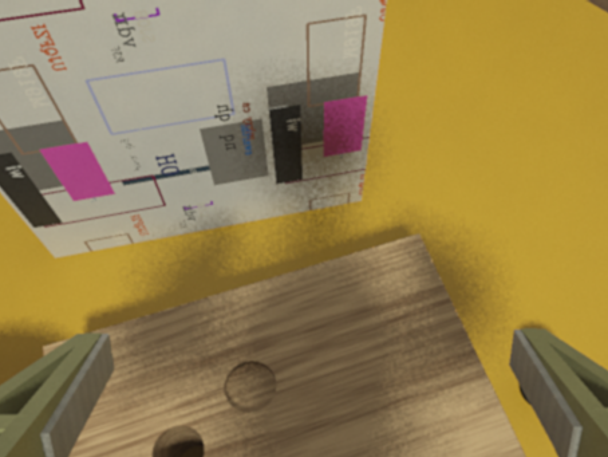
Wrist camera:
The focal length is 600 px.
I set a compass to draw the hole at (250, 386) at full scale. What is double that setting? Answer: 1.9 cm
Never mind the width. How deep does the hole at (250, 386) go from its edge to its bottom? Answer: 0.4 cm
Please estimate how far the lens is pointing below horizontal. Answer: 60 degrees
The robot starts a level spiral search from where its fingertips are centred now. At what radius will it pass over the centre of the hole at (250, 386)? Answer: 3.4 cm
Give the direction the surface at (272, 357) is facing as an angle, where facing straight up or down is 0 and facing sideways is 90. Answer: 1 degree
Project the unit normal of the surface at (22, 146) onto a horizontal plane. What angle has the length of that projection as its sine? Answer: 90 degrees
